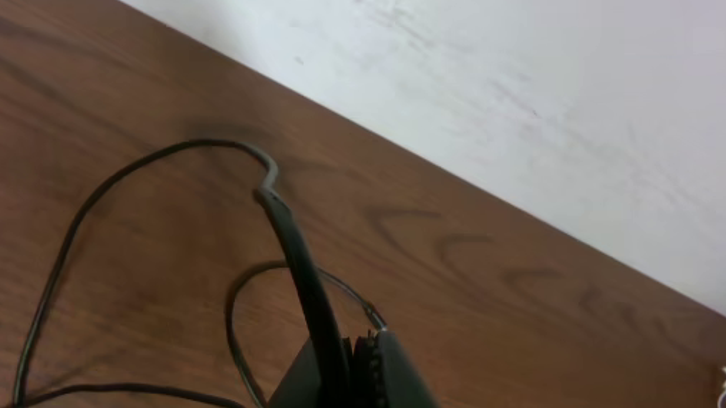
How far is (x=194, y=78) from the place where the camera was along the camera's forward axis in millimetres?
448

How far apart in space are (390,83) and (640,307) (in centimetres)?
51.6

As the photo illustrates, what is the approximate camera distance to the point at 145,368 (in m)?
0.34

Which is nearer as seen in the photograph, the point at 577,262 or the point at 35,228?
the point at 35,228

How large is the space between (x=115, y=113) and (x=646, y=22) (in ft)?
1.48

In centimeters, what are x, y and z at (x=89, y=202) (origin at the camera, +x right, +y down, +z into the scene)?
(-21.6, -0.1, 36.0)

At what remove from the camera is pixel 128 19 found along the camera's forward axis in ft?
1.43

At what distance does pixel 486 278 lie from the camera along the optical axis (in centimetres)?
55.2

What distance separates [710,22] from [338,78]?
1.052 feet

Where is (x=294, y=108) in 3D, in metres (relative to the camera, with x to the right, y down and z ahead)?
(-0.074, -0.103, 0.498)

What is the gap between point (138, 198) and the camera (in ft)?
1.25

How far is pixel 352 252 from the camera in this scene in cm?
46.9

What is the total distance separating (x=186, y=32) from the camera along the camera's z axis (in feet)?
1.51

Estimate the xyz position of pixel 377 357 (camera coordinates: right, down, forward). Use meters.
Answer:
(0.002, 0.027, 0.082)

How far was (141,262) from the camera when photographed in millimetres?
364

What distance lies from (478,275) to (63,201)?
1.387 feet

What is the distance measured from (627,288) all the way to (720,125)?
314 millimetres

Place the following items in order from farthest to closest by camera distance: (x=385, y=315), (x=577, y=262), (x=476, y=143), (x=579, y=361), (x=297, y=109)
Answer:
(x=577, y=262)
(x=579, y=361)
(x=476, y=143)
(x=297, y=109)
(x=385, y=315)

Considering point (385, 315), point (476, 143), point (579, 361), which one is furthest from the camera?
point (579, 361)

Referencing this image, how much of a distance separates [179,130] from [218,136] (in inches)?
1.39

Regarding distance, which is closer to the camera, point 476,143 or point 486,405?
point 486,405

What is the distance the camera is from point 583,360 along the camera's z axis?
0.59 m

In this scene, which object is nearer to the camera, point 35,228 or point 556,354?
point 35,228
